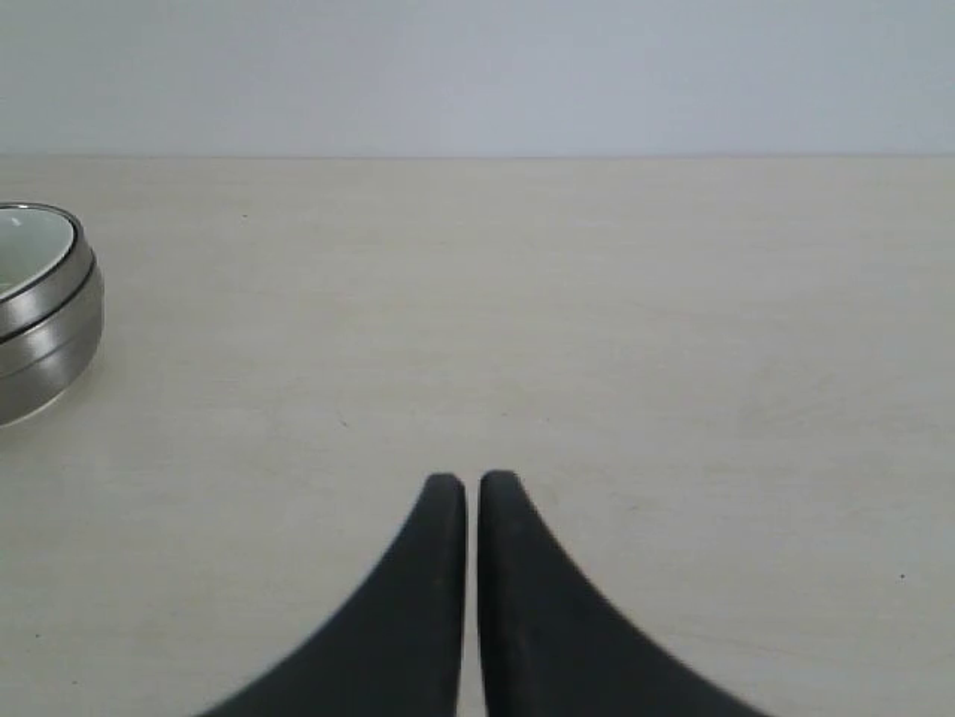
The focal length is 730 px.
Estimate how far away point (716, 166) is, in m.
0.640
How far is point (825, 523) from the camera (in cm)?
32.2
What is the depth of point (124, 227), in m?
0.581
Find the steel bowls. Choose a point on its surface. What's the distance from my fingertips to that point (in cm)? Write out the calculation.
Where the fingertips would meet: pixel (472, 524), depth ≈ 12.0 cm
Steel bowls: pixel (44, 332), depth ≈ 36.4 cm
Forward = object depth − fingertip depth = 36.4 − 12.0 = 24.4 cm
Right of the fingertips ≈ -21.1 cm
Down from the fingertips ≈ -3.0 cm
Total distance = √(forward² + right² + down²) = √(24.4² + (-21.1)² + (-3.0)²) = 32.4 cm
